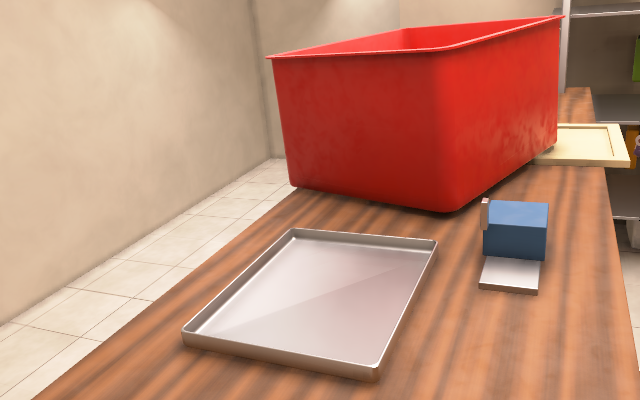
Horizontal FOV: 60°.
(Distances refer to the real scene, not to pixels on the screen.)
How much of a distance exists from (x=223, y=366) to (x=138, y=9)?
103.71 inches

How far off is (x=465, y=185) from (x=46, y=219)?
2.04m

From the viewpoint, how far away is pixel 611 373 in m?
0.60

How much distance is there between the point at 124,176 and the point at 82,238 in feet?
1.31

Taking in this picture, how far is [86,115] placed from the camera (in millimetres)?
2596

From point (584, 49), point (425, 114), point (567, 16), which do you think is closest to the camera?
point (425, 114)

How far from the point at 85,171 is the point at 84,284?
531 millimetres

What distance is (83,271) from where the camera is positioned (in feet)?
8.65

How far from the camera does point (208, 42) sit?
11.315 ft

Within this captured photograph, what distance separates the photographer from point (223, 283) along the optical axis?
87.4 centimetres

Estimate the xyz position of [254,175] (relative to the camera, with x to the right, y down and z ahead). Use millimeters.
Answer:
(-465, -174, 3901)

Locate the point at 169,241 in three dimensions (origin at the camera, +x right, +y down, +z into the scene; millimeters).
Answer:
(-801, 221, 2927)

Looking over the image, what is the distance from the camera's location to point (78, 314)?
229.2 centimetres

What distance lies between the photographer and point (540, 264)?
818 mm

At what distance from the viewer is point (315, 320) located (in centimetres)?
74.4

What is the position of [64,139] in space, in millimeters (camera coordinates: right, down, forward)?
(-1156, -274, 2488)

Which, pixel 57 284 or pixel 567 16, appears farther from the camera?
pixel 57 284

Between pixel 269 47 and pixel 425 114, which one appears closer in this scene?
pixel 425 114

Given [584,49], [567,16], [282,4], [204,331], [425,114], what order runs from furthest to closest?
[282,4] > [584,49] > [567,16] > [425,114] > [204,331]

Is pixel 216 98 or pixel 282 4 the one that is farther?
pixel 282 4

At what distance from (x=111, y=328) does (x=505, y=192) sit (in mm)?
1669

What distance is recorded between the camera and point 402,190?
1.07 m

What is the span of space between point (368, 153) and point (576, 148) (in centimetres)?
58.5
